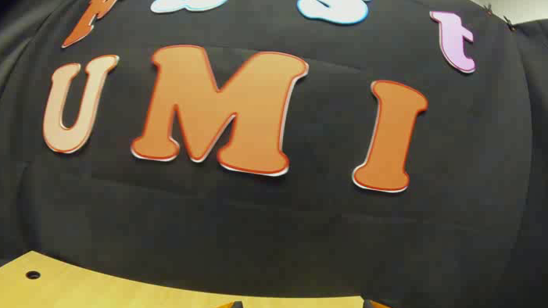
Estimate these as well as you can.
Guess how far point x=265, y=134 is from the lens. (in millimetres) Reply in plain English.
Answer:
558 millimeters or so.
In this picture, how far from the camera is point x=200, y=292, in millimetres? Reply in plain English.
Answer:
Maybe 557 millimeters.
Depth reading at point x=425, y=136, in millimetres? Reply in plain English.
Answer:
I'd say 543 millimeters.
